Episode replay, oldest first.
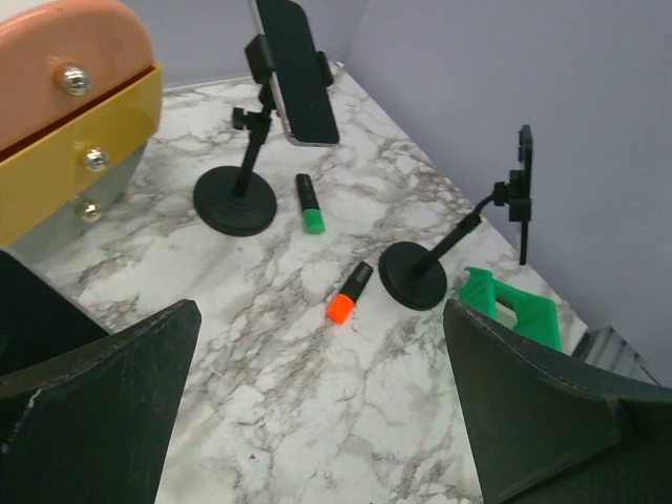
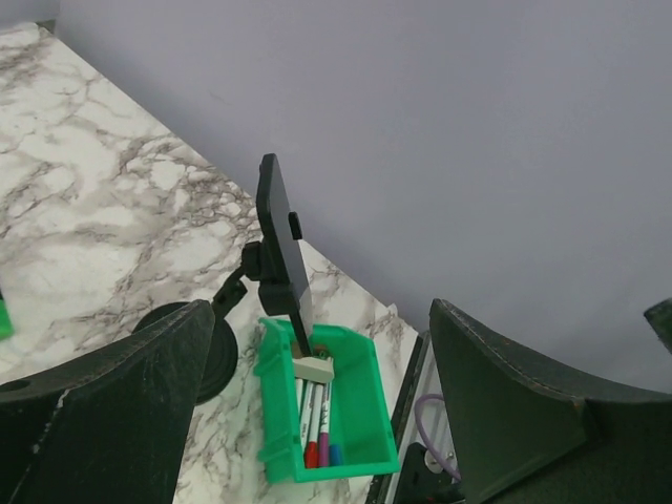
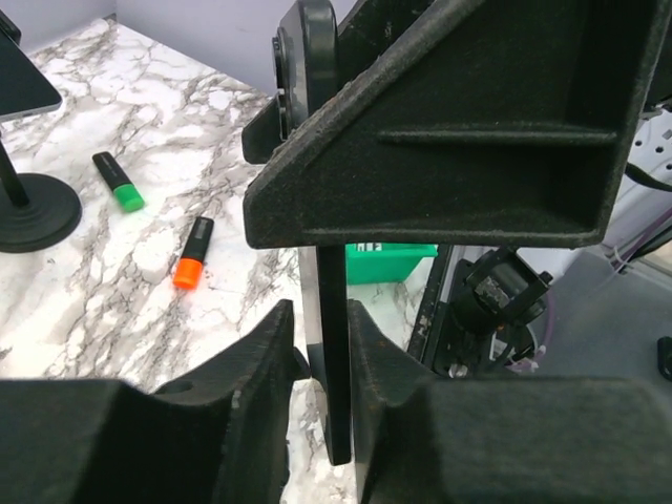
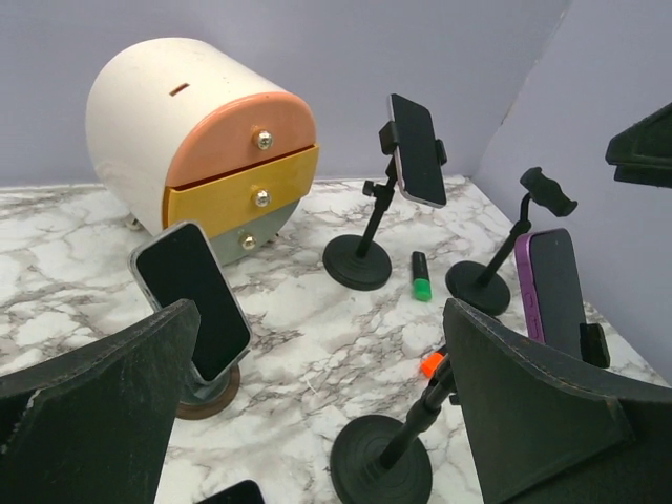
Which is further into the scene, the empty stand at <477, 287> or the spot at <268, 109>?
The empty stand at <477, 287> is further away.
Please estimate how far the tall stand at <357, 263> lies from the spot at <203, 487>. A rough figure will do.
I get 37 centimeters.
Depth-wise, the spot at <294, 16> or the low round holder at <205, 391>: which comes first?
the low round holder at <205, 391>
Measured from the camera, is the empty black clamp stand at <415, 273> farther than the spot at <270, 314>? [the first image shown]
yes
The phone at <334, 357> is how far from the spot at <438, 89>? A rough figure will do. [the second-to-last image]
~8 centimeters
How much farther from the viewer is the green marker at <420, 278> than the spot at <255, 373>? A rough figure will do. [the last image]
18 centimeters, approximately.
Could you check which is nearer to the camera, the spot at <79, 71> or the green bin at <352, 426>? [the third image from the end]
The green bin at <352, 426>.
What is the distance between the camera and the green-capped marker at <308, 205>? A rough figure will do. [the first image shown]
Approximately 60 centimeters.
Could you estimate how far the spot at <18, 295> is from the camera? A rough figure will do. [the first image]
That's 26 centimeters.
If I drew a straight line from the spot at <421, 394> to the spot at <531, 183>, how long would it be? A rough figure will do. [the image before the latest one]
About 8 centimeters, straight-line.
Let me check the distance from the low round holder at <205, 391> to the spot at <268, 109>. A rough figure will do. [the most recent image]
About 30 centimeters, straight-line.
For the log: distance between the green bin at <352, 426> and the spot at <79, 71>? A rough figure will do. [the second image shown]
Roughly 59 centimeters in a straight line.
